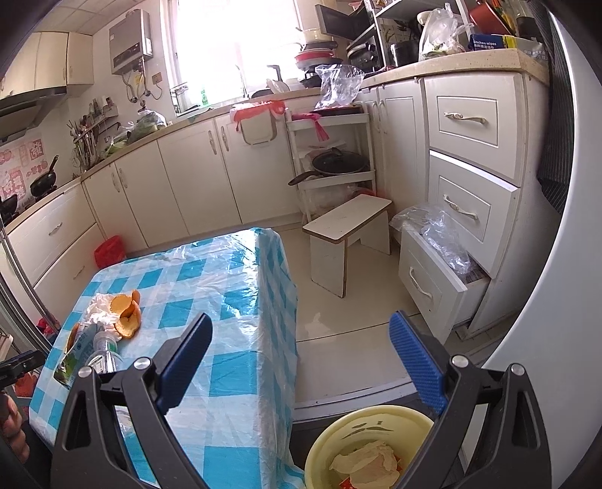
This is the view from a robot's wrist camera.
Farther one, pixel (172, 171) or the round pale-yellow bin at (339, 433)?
Pixel (172, 171)
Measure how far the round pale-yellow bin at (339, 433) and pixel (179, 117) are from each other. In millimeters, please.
2024 millimeters
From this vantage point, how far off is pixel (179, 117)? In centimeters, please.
140.3 centimeters
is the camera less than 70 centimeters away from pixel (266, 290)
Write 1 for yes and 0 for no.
1
